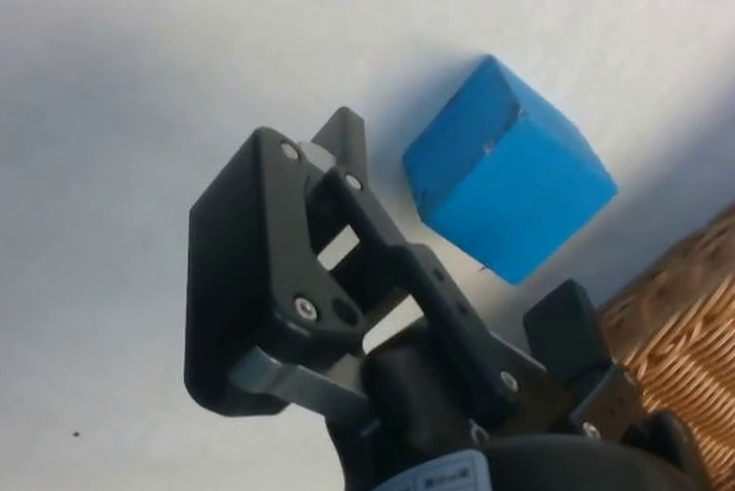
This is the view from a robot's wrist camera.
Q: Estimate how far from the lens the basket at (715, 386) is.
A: 39.7 cm
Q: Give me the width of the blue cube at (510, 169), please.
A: 6.7 cm
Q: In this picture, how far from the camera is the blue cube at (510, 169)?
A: 27.4 cm
